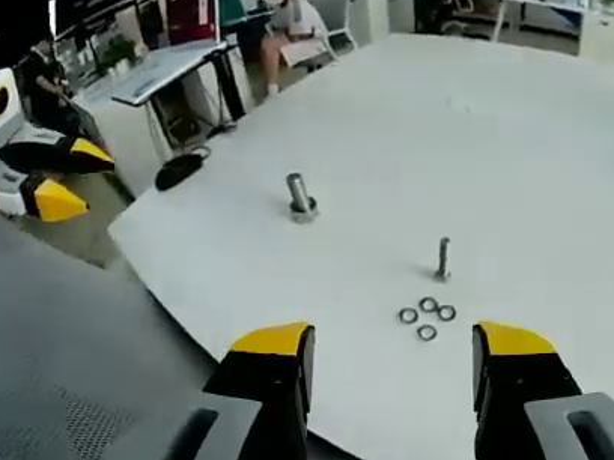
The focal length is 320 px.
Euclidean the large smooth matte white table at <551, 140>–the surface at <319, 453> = 55.4 cm
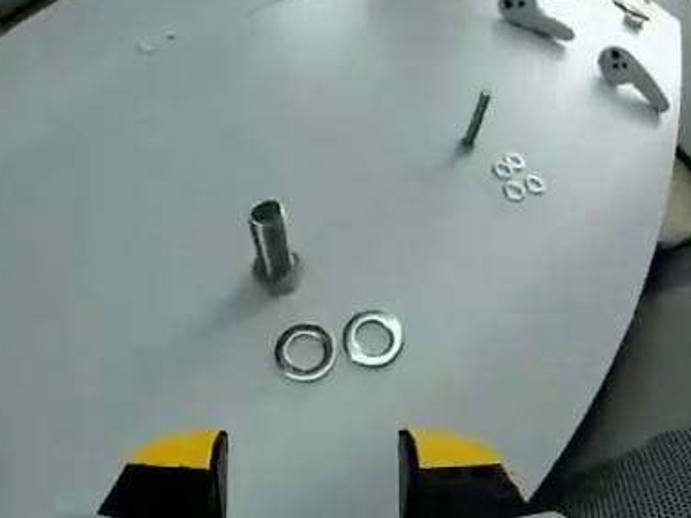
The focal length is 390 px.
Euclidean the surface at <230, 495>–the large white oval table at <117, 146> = 30.4 cm
